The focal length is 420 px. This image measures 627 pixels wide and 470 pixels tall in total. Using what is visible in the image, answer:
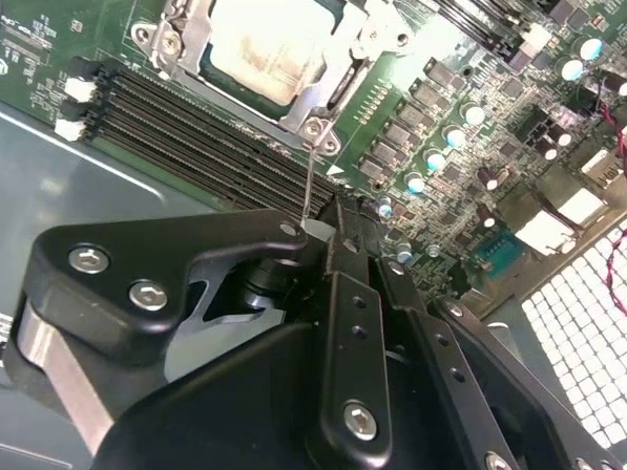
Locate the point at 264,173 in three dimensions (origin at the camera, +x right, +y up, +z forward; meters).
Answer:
(-0.025, 0.031, 0.209)

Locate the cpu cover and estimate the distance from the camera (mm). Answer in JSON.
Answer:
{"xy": [331, 78], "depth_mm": 177}

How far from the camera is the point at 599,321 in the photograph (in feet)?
0.540

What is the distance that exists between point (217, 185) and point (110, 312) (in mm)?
155

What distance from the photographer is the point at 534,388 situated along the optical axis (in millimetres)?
95

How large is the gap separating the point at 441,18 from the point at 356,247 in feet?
0.353

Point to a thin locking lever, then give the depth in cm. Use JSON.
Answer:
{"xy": [309, 179], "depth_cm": 20.7}

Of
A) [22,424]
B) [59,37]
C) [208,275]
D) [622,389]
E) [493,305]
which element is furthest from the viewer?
[22,424]

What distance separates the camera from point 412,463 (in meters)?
0.066

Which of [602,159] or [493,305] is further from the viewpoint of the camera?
[493,305]

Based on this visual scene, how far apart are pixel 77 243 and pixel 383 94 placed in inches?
5.87

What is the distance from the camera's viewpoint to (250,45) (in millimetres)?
169

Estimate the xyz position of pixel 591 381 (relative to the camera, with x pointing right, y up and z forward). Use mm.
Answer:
(107, -56, 157)

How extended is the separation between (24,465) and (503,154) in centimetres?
31.6

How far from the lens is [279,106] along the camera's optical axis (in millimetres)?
186

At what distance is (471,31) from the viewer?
16.8cm

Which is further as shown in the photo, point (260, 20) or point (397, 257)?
point (397, 257)

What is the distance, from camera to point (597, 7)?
0.163 metres

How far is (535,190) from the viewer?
204 mm
